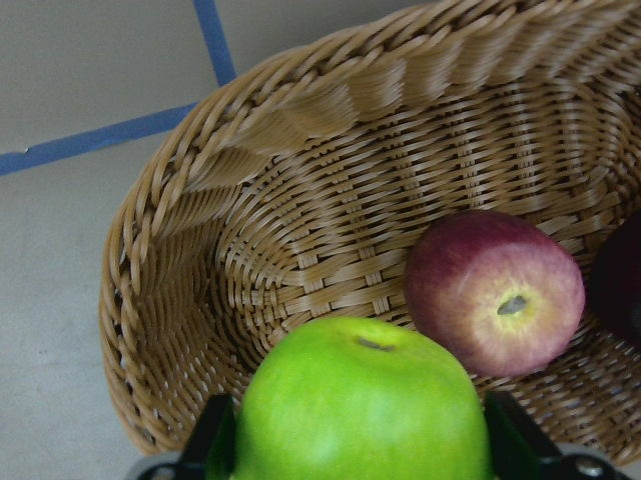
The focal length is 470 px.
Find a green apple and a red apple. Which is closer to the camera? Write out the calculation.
Green apple: at (361, 410), depth ≈ 13.3 cm
Red apple: at (496, 290), depth ≈ 19.0 cm
Compare the depths: 13.3 < 19.0
Answer: green apple
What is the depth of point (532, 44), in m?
0.201
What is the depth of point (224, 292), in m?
0.249
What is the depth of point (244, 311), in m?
0.252
